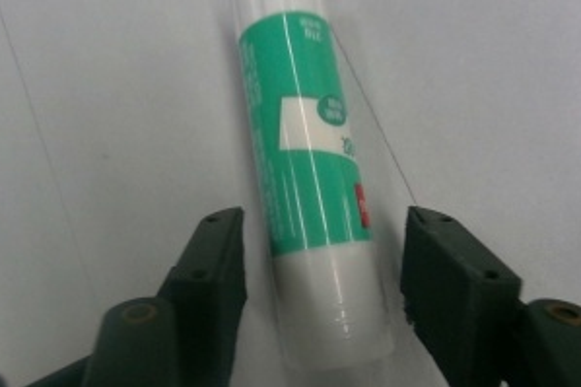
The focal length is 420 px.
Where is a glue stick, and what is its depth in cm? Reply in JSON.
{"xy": [331, 310], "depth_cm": 8.7}
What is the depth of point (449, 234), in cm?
8.1
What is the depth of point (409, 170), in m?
0.12
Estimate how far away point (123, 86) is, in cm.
12.2
